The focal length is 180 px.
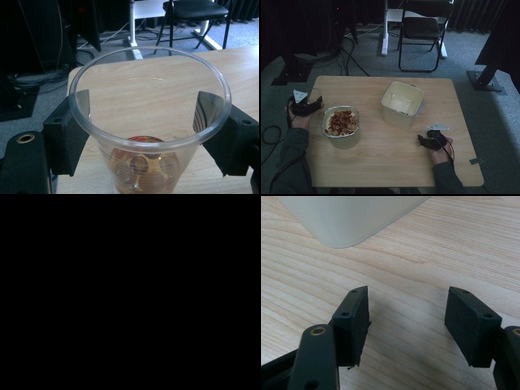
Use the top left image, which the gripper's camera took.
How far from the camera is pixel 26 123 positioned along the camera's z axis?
1.053m

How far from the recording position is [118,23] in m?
1.983

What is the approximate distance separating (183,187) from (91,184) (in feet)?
0.308

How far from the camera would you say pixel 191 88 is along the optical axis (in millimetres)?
108

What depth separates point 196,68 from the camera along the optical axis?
9.7 centimetres

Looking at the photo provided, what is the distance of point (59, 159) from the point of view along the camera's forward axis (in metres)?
0.077

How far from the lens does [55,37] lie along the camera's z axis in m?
1.181

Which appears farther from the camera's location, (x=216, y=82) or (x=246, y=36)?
(x=246, y=36)

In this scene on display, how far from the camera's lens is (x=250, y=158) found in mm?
73

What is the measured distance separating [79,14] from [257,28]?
1956 millimetres

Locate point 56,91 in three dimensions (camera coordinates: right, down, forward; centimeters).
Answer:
(-53.4, -4.1, 127.7)

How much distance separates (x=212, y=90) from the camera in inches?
3.51

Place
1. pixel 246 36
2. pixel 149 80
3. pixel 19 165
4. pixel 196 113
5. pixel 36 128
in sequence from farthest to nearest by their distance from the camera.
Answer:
pixel 246 36, pixel 36 128, pixel 149 80, pixel 196 113, pixel 19 165

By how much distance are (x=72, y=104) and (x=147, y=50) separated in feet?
0.201

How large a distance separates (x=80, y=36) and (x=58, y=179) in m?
1.958

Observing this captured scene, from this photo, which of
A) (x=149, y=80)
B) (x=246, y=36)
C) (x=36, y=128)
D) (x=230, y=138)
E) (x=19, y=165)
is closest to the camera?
(x=19, y=165)

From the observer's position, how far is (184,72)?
108mm

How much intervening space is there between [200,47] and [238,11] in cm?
90.7

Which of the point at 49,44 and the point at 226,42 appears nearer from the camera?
the point at 49,44

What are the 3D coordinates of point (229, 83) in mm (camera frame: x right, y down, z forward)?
(169, -22, 301)

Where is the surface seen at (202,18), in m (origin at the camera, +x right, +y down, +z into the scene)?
(0.474, -0.512, 1.148)

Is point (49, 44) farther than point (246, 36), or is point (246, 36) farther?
point (246, 36)

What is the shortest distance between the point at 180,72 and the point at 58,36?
1.249 m
